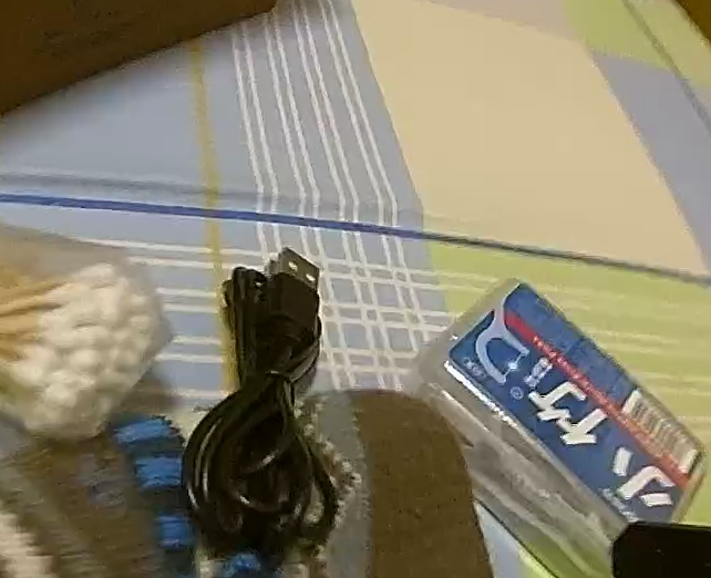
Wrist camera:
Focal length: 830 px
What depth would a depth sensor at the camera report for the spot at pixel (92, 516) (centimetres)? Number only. 14.6
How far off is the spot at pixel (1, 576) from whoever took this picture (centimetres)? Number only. 13.4
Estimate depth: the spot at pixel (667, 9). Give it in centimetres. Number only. 55.5
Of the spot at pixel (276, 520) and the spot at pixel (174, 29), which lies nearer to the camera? spot at pixel (276, 520)
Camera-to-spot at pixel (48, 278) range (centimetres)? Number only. 17.9
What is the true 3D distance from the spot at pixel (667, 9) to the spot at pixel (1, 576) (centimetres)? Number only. 57.8
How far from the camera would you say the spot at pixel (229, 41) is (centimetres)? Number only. 32.2
